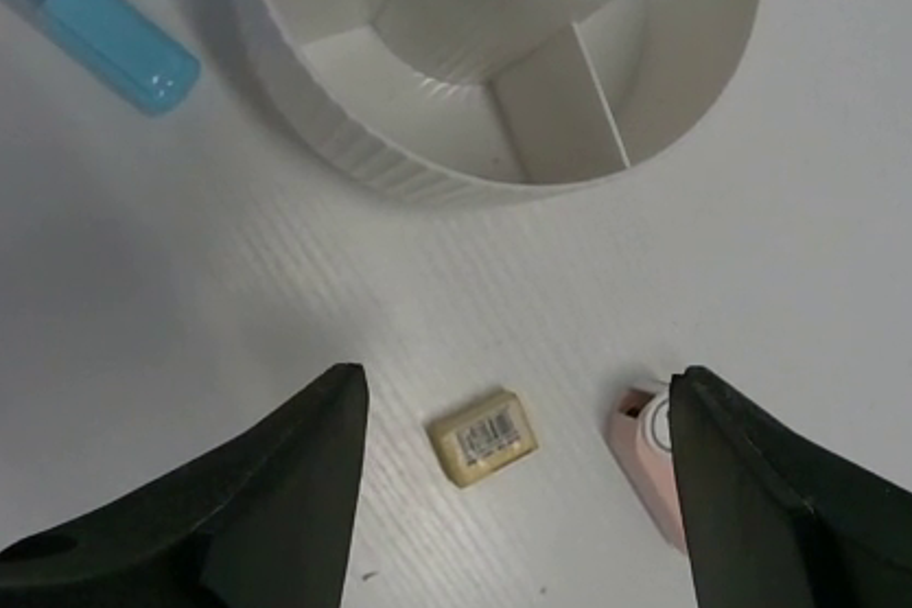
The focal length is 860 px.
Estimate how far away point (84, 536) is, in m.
0.077
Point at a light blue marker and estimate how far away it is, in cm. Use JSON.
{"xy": [106, 33], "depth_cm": 25.9}
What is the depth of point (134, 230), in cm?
27.2
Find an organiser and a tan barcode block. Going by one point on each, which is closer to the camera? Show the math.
Organiser: pixel (499, 1), depth: about 21.7 cm
Tan barcode block: pixel (488, 436), depth: about 30.0 cm
Comparison: 21.7 < 30.0
Closer: organiser
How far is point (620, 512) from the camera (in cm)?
33.0
